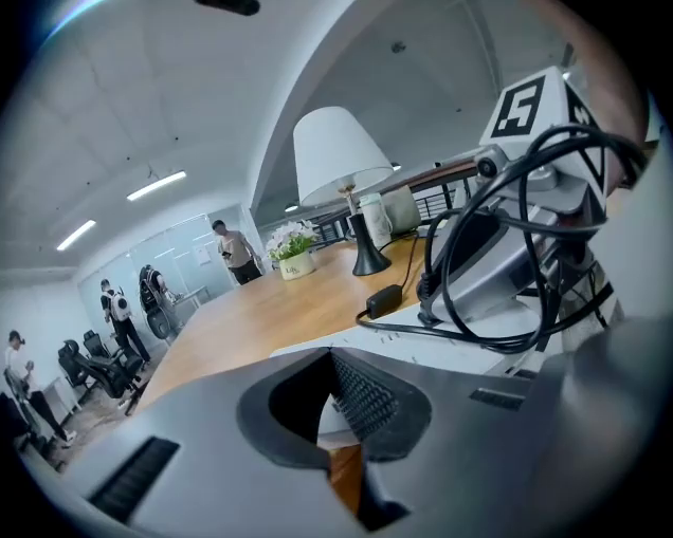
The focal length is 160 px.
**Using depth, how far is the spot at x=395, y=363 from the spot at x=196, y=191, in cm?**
454.7

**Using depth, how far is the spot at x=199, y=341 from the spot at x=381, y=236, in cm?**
63.6

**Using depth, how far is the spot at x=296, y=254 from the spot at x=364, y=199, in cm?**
30.9

